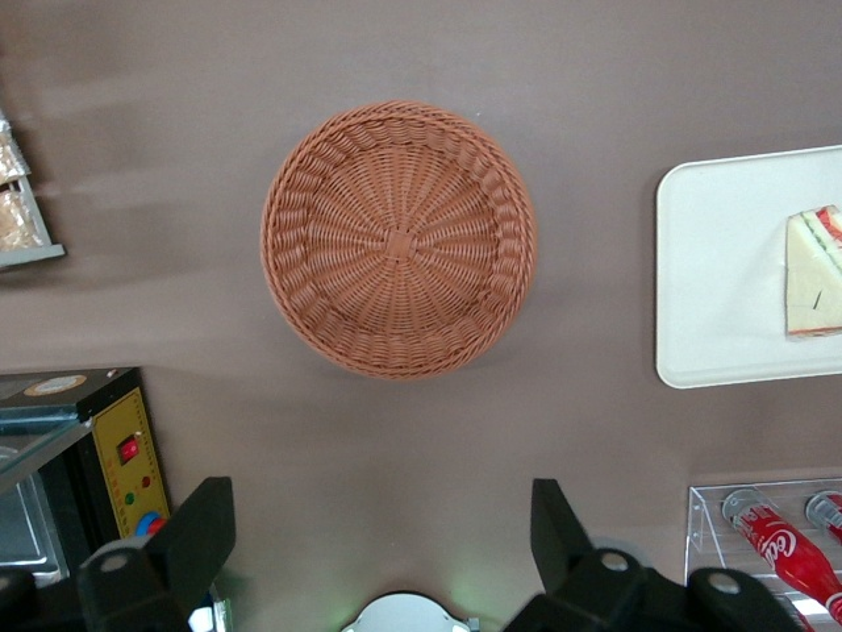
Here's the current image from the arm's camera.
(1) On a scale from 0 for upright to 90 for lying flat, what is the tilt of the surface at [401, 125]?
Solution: ~27 deg
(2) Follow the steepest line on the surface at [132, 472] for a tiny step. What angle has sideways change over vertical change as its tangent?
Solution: ~1 deg
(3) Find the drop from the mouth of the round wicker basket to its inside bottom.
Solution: ~45 mm
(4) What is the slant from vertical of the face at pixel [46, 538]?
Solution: ~72 deg
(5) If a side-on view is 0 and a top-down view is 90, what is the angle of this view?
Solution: ~76 deg
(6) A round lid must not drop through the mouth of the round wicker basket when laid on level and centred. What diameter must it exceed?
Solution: ~274 mm
